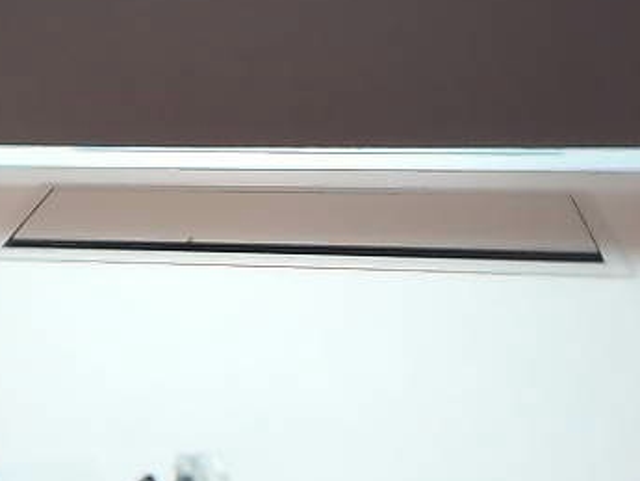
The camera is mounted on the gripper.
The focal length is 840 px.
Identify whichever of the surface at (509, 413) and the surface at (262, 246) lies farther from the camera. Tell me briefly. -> The surface at (262, 246), by depth.
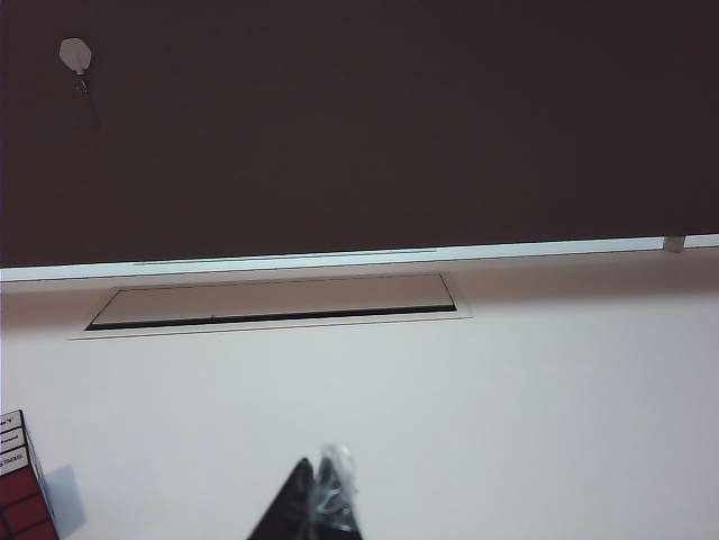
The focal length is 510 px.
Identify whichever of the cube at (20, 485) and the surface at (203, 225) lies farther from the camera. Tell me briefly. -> The surface at (203, 225), by depth.
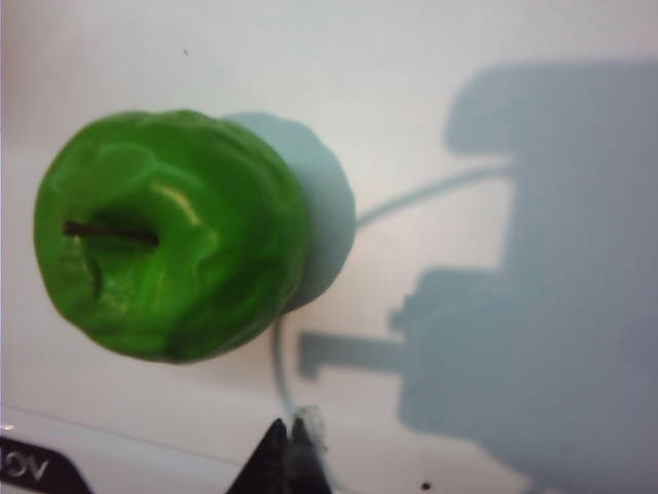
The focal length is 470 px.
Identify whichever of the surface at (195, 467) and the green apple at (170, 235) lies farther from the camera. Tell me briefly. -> The surface at (195, 467), by depth.
